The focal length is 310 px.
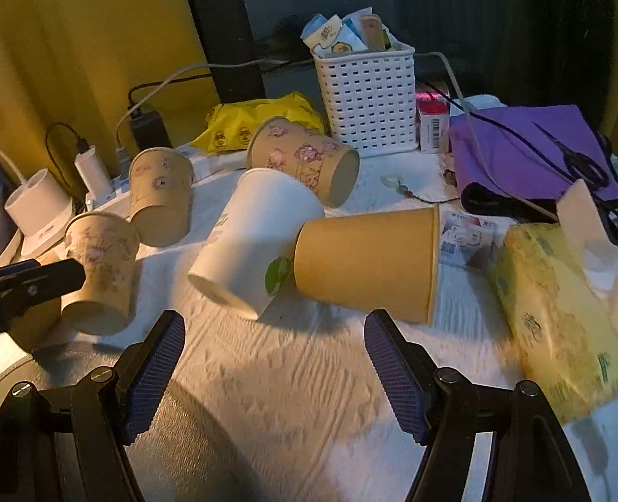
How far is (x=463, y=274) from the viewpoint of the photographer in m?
0.196

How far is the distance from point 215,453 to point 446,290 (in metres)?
0.174

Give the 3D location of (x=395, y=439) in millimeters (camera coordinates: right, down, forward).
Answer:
(48, 99, 134)

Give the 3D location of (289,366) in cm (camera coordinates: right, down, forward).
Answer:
(-1.0, 6.9, 17.3)

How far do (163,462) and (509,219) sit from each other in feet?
0.998

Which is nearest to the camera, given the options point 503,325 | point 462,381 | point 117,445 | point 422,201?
point 117,445

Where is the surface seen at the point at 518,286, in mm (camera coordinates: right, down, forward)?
(121, 22, 144)

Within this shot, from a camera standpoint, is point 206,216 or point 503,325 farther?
point 206,216

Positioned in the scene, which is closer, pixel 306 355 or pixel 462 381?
pixel 462 381

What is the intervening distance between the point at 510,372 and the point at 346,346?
0.105 m

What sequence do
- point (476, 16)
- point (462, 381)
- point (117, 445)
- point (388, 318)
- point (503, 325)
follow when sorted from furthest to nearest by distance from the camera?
point (476, 16), point (503, 325), point (388, 318), point (462, 381), point (117, 445)

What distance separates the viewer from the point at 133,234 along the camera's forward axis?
228 millimetres

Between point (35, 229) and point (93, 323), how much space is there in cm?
25.4

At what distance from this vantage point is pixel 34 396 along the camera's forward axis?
52 millimetres

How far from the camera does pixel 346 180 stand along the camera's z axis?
0.257m

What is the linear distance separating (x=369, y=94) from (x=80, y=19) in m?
0.331

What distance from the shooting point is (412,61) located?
0.801 ft

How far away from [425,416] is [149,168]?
0.287m

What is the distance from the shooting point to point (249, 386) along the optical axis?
0.166 metres

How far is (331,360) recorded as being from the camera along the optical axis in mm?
173

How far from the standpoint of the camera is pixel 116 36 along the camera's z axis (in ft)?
0.725

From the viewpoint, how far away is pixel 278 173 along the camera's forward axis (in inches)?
7.49

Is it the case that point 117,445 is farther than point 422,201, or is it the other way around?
point 422,201
